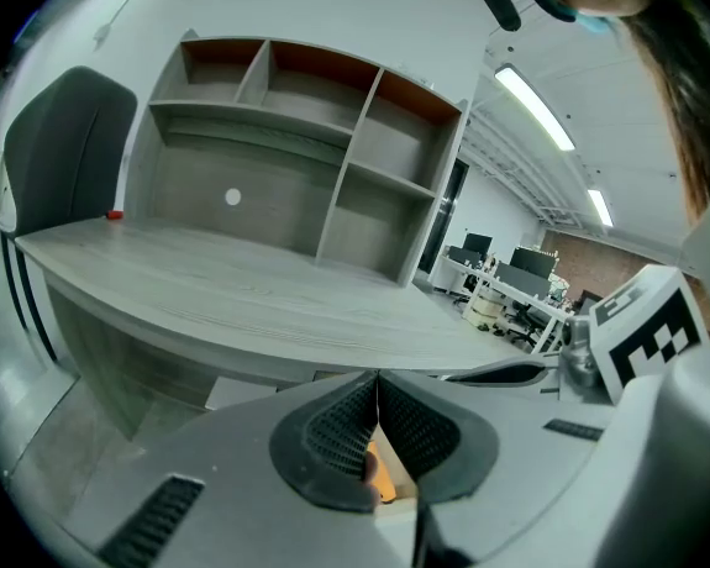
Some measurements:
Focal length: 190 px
Query: Can you tell how much farther the camera is from the spot at pixel (378, 258) than from the spot at pixel (385, 403)?
Result: 51.7cm
Query: What's the length of the vector from the spot at pixel (385, 403) to the spot at pixel (345, 298)?
Result: 25.5cm
Query: farther from camera: the spot at pixel (345, 298) or the spot at pixel (456, 196)?
Result: the spot at pixel (456, 196)
Query: Distance of the spot at pixel (273, 301) from the lens?
Result: 25.7cm
Query: What's the range from the camera to the spot at pixel (251, 194)?
Result: 49.2cm
Query: Judge whether the spot at pixel (331, 372) lies more than 30cm away from the camera. (Y/N)
Result: N
Query: What is the direct line distance between the spot at pixel (456, 196) and the spot at pixel (331, 372)?
Result: 380.9cm
Query: distance the spot at pixel (378, 258) and the spot at pixel (251, 194)
Result: 44.7cm
